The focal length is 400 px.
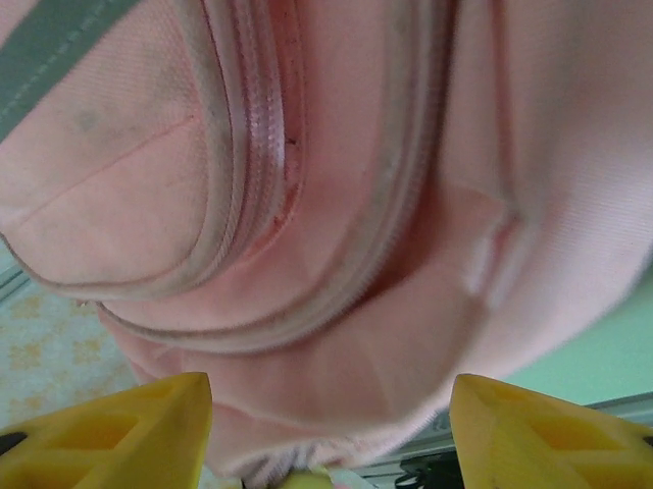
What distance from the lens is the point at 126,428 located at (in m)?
0.071

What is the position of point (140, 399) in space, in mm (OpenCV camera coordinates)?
(-36, 30, 76)

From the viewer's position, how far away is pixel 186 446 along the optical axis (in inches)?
3.12

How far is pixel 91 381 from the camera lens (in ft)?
2.354

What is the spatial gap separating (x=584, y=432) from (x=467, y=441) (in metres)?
0.023

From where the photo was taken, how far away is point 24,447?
0.061m

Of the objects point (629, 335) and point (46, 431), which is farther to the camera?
point (629, 335)

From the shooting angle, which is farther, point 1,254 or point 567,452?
point 1,254

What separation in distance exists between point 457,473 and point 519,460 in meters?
0.538

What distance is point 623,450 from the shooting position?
6.0 cm

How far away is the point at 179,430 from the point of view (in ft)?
0.248

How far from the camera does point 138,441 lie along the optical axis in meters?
0.062

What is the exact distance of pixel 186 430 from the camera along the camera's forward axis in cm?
7.9

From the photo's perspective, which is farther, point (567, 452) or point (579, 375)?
point (579, 375)

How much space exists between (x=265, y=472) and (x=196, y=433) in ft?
0.169

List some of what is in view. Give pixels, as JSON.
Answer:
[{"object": "bag", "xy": [336, 203]}]

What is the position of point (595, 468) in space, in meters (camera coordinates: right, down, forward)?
(0.039, 0.034, 0.059)

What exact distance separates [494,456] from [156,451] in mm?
59
